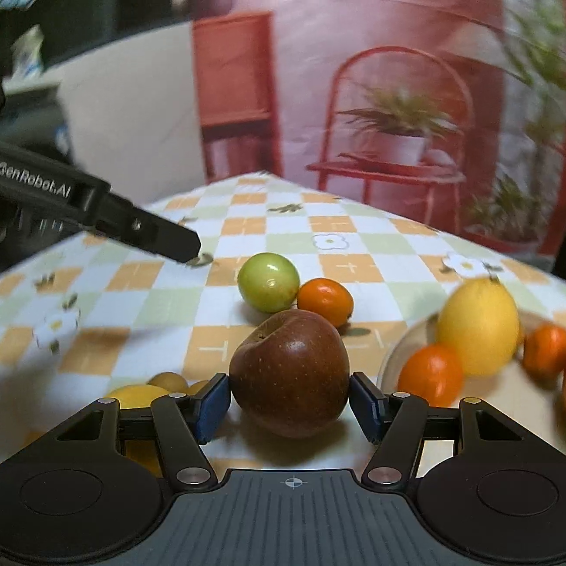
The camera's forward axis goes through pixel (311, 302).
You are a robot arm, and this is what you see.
- The camera defines the axes x right, y down, z forward. What's the position of the dark red apple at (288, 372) relative to it in cm?
= (-0.1, 2.5, 11.9)
